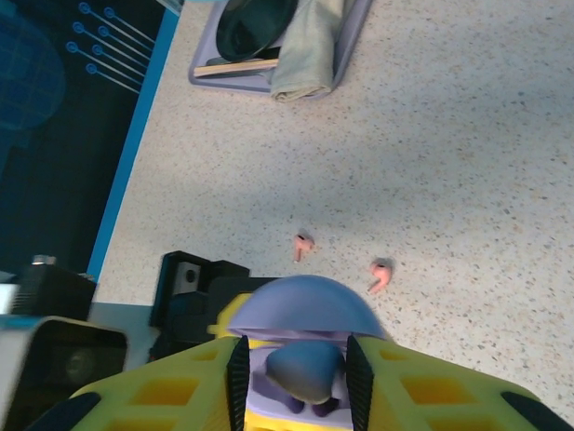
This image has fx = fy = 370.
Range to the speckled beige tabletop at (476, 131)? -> 330 mm.
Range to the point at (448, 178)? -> 335 mm.
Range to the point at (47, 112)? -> 630 mm.
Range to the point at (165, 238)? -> 573 mm.
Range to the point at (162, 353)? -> 148 mm.
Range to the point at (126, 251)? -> 631 mm.
